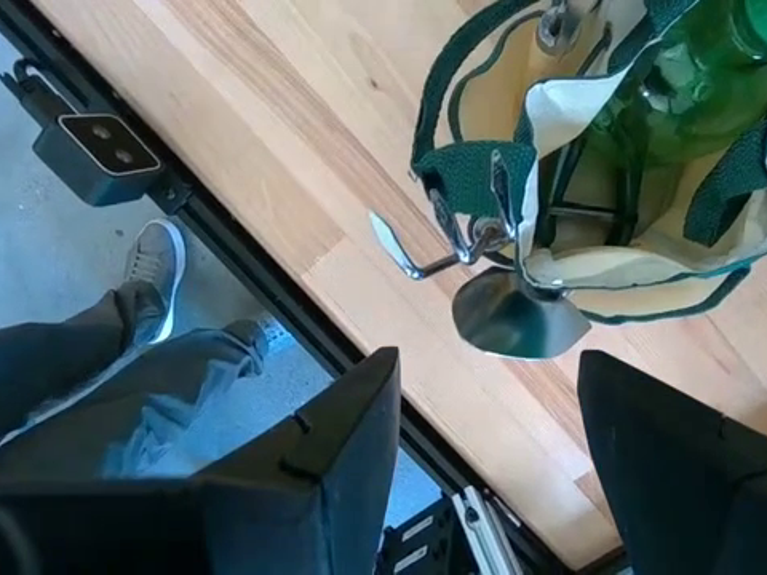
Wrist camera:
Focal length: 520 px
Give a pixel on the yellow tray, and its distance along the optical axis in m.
no yellow tray in view

Point to a metal trowel blade, then give the depth in m.
(x=521, y=312), 0.176 m

